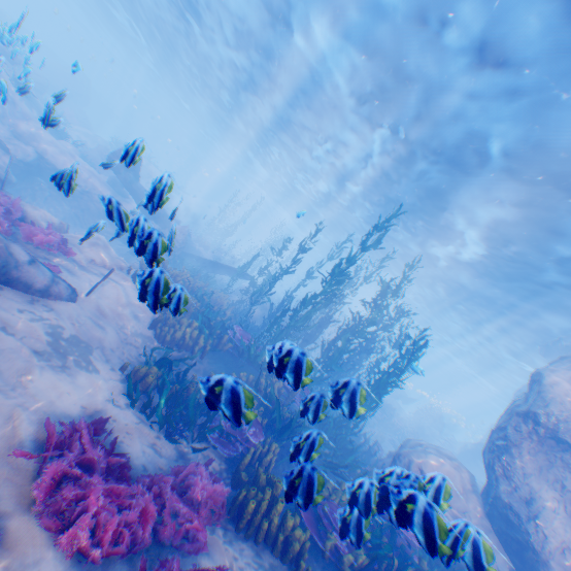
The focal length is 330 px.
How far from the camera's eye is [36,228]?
28.2ft

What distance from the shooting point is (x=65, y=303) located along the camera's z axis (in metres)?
7.49

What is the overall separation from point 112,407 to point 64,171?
4265 mm

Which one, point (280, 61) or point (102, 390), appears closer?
point (102, 390)

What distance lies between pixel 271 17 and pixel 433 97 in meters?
8.99

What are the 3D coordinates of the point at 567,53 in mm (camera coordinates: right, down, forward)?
(6952, -5770, 8180)

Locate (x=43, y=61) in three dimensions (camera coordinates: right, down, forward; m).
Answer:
(-27.59, -25.60, 35.38)

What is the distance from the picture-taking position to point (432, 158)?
50.5 feet

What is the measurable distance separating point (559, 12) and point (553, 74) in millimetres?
1588

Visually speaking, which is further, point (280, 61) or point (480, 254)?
point (480, 254)

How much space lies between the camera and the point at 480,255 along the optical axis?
1965 cm

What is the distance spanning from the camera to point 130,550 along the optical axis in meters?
4.02

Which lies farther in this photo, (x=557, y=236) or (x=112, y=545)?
(x=557, y=236)

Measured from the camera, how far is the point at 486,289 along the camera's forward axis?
75.1ft

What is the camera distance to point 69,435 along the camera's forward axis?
4310 millimetres

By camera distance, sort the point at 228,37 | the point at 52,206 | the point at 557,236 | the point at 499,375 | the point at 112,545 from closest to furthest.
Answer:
the point at 112,545
the point at 557,236
the point at 52,206
the point at 228,37
the point at 499,375

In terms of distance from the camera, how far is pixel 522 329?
79.3ft

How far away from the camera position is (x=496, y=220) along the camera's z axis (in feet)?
51.9

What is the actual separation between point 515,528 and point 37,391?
11.6m

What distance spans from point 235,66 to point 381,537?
26632mm

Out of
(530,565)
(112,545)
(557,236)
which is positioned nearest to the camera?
(112,545)

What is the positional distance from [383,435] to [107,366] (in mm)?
21056

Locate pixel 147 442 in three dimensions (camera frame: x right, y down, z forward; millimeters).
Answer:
(-2571, 2904, 6173)
